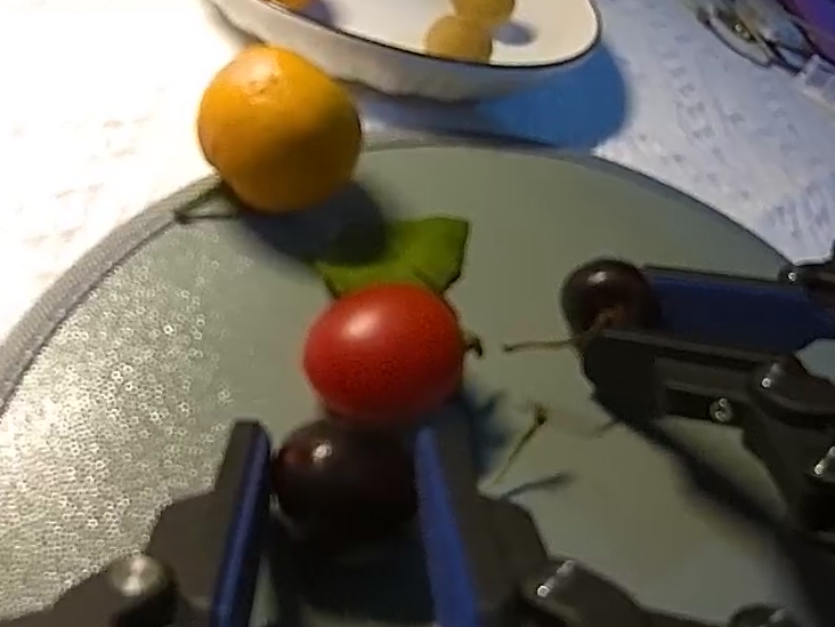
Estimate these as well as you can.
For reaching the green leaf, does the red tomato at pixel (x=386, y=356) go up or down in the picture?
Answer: up
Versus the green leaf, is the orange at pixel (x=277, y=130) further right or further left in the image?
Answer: left
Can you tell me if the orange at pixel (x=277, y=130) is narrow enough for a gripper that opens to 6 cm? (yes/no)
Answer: yes
